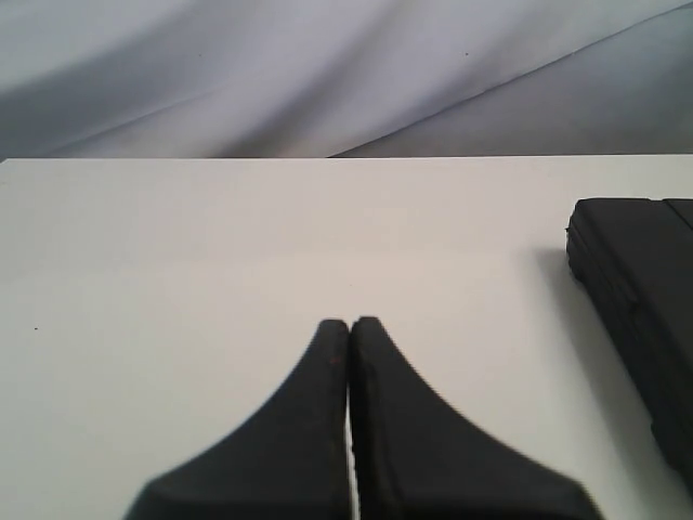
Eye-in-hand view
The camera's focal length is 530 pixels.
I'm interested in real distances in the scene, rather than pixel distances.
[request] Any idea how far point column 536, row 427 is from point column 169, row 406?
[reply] 22.9 centimetres.
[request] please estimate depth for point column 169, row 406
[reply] 34.4 centimetres.
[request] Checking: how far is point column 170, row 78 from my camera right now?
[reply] 87.5 centimetres.
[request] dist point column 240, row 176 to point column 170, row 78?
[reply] 33.4 centimetres.
